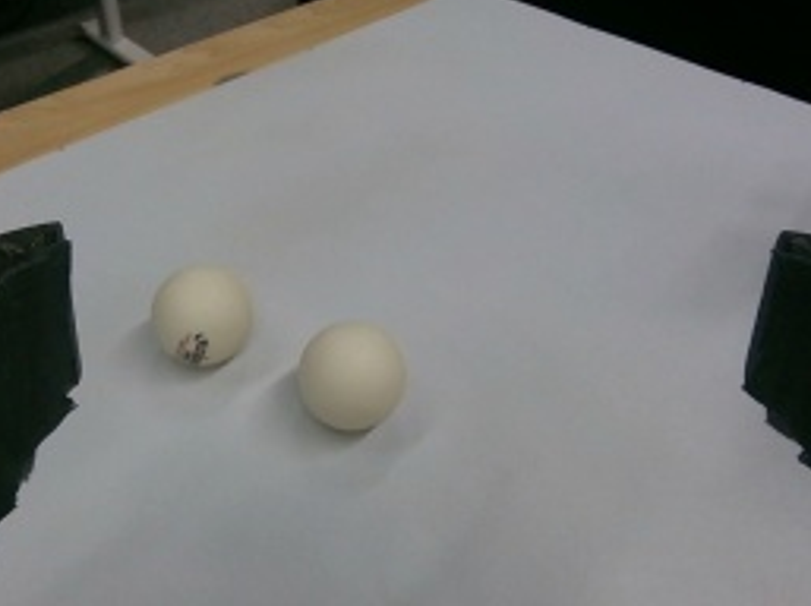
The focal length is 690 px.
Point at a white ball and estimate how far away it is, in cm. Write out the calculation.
Pixel: (355, 374)
Opposite edges: (313, 414), (389, 338)
Apparent span = √((389 - 313)² + (414 - 338)²) = 107 px
Real span ≈ 3.8 cm
Depth = focal length · real span / apparent span = 690 · 3.8 / 107 = 24.5 cm
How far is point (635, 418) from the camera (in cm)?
27.3
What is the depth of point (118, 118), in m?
0.458
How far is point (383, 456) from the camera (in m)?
0.254
